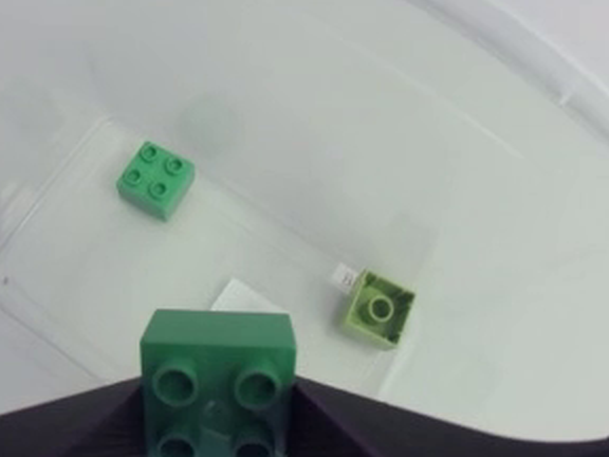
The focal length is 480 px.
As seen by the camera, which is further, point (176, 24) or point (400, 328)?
point (176, 24)

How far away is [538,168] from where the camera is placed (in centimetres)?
35.6

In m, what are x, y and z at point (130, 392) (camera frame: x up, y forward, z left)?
(-0.030, 0.081, 0.032)

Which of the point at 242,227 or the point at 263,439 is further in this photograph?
the point at 242,227

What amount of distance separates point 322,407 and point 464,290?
0.244 metres

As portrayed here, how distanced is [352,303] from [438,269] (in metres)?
0.079

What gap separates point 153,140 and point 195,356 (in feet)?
0.746

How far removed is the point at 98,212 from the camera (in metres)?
0.262

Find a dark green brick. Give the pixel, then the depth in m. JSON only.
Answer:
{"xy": [223, 390], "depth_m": 0.089}

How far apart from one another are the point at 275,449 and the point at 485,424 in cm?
22.5

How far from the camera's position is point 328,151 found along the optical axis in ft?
1.027

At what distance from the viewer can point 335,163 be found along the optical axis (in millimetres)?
311

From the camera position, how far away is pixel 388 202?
0.309m

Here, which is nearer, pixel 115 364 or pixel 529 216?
pixel 115 364

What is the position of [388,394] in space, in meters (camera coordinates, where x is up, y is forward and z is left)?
(-0.093, 0.260, -0.050)

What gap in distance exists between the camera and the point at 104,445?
0.208 feet

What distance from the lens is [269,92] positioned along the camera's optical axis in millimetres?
322

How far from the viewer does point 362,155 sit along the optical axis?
0.318 m
